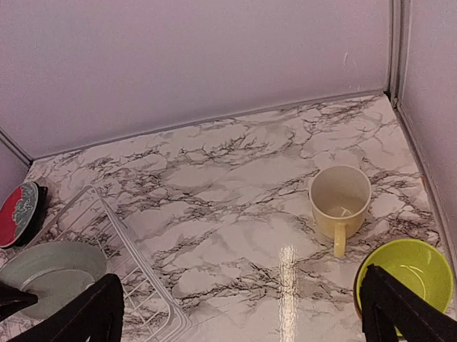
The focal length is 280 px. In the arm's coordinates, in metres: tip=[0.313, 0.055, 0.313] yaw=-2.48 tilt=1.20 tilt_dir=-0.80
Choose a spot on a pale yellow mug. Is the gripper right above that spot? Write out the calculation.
Pale yellow mug: at (340, 192)
Where the gripper would land: (301, 334)
Gap right in the image ≈ 0.082 m
Gap up in the image ≈ 0.182 m
Image right, in the arm's axes = (cos(yaw), sin(yaw)) = (cos(-2.48), sin(-2.48)) = (-0.789, -0.614)
Image up, in the arm's axes = (-sin(yaw), cos(yaw)) = (0.614, -0.789)
Move = gap right × image right + gap up × image up = 0.082 × (-0.789, -0.614) + 0.182 × (0.614, -0.789) = (0.047, -0.194) m
Goal = tip + move = (0.313, 0.055) + (0.047, -0.194) = (0.360, -0.139) m
Length of the move = √(0.047² + (-0.194)²) = 0.200 m
Lined up (within 0.02 m)? 0.200 ≥ 0.02, so no
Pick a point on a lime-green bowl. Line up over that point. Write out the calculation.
Lime-green bowl: at (410, 259)
Where the gripper would land: (301, 334)
Gap right in the image ≈ 0.149 m
Gap up in the image ≈ 0.059 m
Image right, in the arm's axes = (cos(yaw), sin(yaw)) = (cos(-2.48), sin(-2.48)) = (-0.789, -0.614)
Image up, in the arm's axes = (-sin(yaw), cos(yaw)) = (0.614, -0.789)
Move = gap right × image right + gap up × image up = 0.149 × (-0.789, -0.614) + 0.059 × (0.614, -0.789) = (-0.081, -0.138) m
Goal = tip + move = (0.313, 0.055) + (-0.081, -0.138) = (0.232, -0.083) m
Length of the move = √((-0.081)² + (-0.138)²) = 0.160 m
Lined up already (within 0.02 m)? 0.160 ≥ 0.02, so no
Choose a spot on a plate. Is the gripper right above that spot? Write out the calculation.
Plate: at (56, 270)
Where the gripper would land: (301, 334)
Gap right in the image ≈ -0.288 m
Gap up in the image ≈ 0.056 m
Image right, in the arm's axes = (cos(yaw), sin(yaw)) = (cos(-2.48), sin(-2.48)) = (-0.789, -0.614)
Image up, in the arm's axes = (-sin(yaw), cos(yaw)) = (0.614, -0.789)
Move = gap right × image right + gap up × image up = -0.288 × (-0.789, -0.614) + 0.056 × (0.614, -0.789) = (0.262, 0.133) m
Goal = tip + move = (0.313, 0.055) + (0.262, 0.133) = (0.575, 0.188) m
Length of the move = √(0.262² + 0.133²) = 0.294 m
Lined up (within 0.02 m)? 0.294 ≥ 0.02, so no
